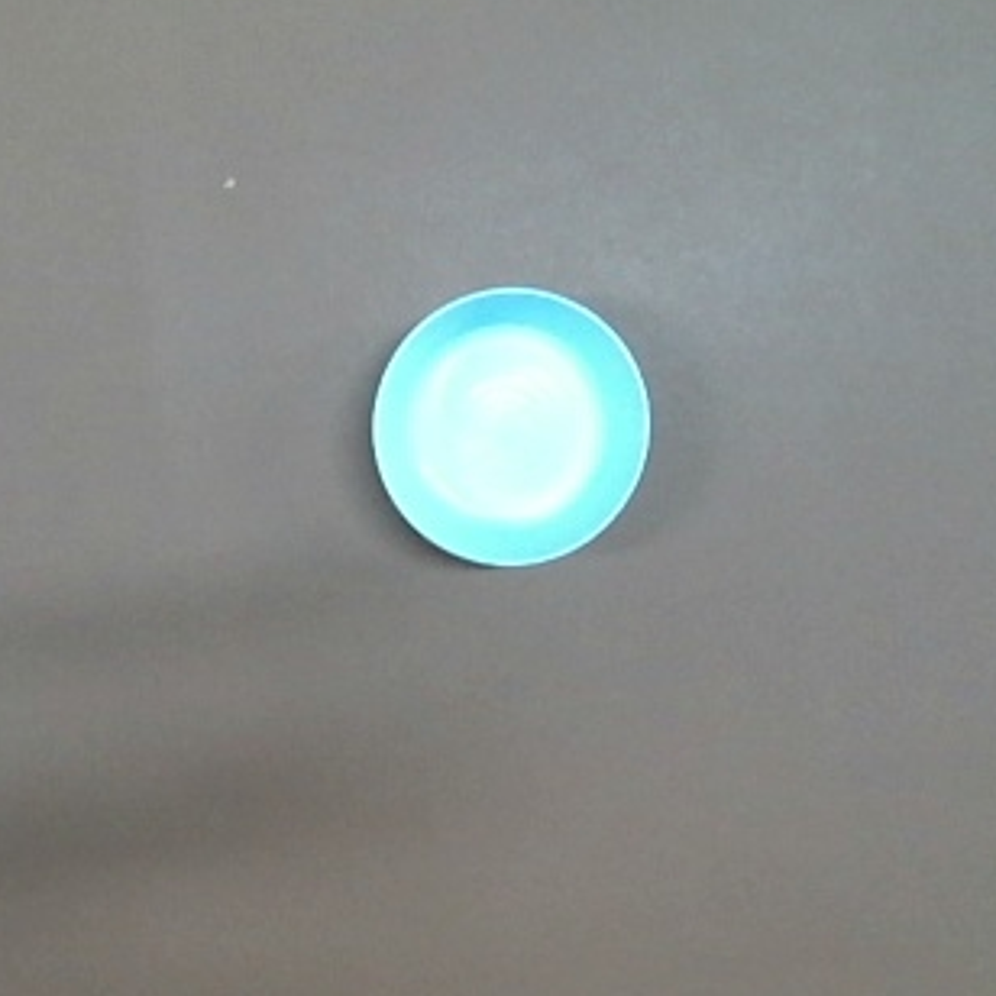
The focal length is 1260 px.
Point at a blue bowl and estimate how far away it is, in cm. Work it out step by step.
Location: (515, 425)
Edges: (411, 527), (610, 328)
Size in the image = sqrt((610 - 411)^2 + (527 - 328)^2) = 281 px
Real size ≈ 12.6 cm
Distance from the camera = focal length * real size / size in the image = 1260 * 12.6 / 281 = 56.5 cm
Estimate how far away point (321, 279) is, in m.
0.58
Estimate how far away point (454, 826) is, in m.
0.62
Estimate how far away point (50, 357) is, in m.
0.59
